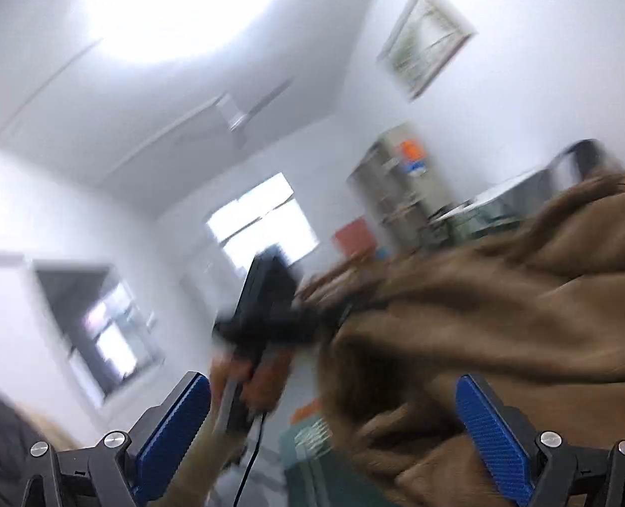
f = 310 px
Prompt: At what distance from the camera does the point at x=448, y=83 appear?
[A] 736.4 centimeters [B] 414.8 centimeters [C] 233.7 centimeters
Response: [C]

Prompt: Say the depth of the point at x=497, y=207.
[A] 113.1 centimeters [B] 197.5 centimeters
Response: [B]

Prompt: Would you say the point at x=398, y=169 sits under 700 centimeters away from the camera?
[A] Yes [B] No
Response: [A]

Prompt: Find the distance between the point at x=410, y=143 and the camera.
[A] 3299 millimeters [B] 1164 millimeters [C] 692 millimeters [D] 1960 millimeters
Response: [A]

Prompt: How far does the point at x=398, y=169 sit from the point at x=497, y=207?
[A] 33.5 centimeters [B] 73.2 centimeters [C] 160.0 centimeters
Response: [C]

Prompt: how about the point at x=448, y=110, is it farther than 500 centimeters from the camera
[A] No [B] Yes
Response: [A]

